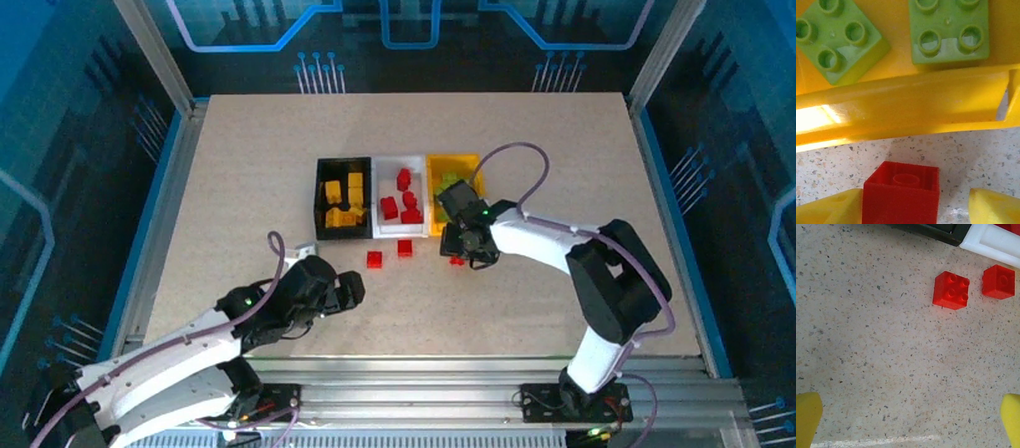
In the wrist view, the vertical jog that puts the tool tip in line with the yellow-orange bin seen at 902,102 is 5 cm up.
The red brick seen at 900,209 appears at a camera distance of 8 cm.
